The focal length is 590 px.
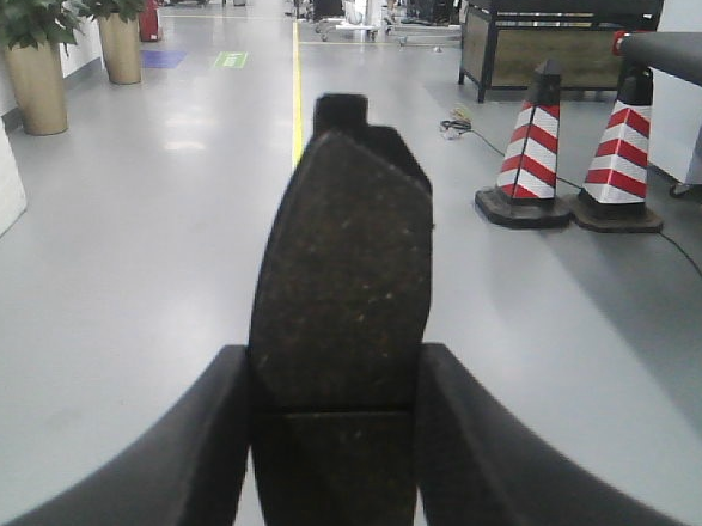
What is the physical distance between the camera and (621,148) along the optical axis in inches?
96.81

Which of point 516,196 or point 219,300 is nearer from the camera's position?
point 219,300

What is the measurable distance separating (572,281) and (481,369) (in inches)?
26.28

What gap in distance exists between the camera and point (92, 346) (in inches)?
67.41

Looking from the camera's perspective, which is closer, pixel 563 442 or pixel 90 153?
pixel 563 442

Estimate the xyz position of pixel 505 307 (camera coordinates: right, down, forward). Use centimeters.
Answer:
(51.0, 14.8, 197.6)

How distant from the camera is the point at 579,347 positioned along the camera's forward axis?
1806 millimetres

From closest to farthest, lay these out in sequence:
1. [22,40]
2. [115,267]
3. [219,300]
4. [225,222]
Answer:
1. [219,300]
2. [115,267]
3. [225,222]
4. [22,40]

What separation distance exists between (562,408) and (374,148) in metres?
1.599

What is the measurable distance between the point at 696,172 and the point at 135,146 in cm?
286.5

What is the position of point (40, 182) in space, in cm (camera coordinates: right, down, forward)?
(-149.2, -38.8, 279.5)

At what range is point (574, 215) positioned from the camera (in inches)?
102.42

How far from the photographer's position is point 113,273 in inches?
81.61

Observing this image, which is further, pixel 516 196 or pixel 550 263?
pixel 516 196

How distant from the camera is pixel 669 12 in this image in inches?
111.74

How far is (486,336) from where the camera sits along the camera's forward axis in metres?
1.833

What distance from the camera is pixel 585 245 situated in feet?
7.903

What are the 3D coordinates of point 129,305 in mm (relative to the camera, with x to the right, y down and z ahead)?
(-714, 137, 1900)

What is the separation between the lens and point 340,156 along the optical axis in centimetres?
12.2

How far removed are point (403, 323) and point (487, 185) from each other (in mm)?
2914

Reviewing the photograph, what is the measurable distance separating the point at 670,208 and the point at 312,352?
9.960ft

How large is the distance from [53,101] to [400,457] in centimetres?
377.9

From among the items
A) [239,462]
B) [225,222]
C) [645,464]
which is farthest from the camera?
[225,222]
